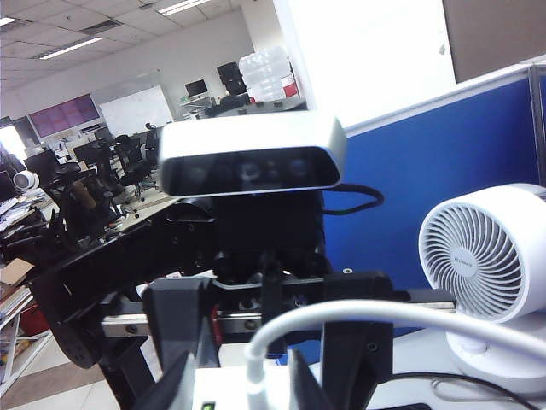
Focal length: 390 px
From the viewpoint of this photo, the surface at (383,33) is 1908mm away.
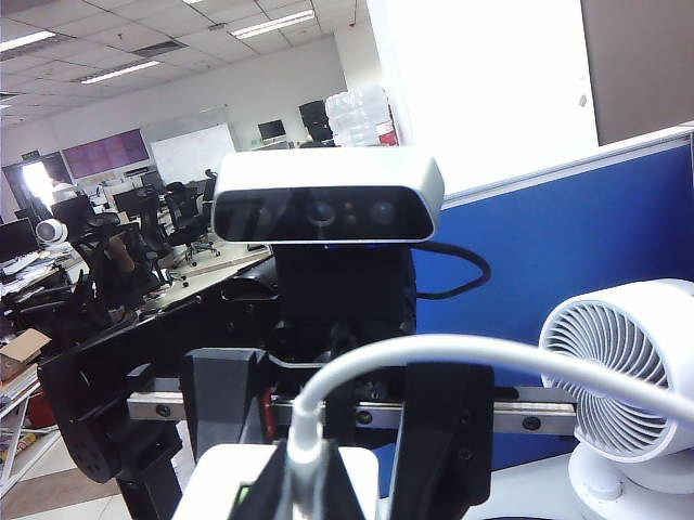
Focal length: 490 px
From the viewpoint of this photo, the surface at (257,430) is 176mm away.
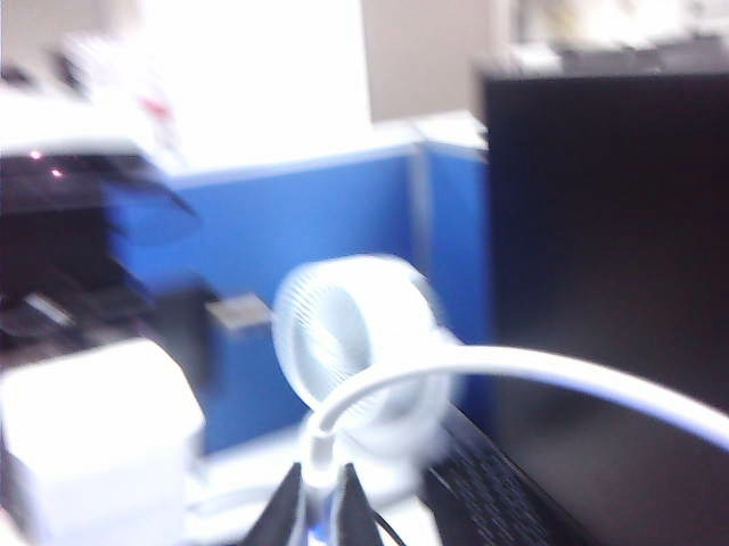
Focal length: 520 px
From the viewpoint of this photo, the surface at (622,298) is 328mm away.
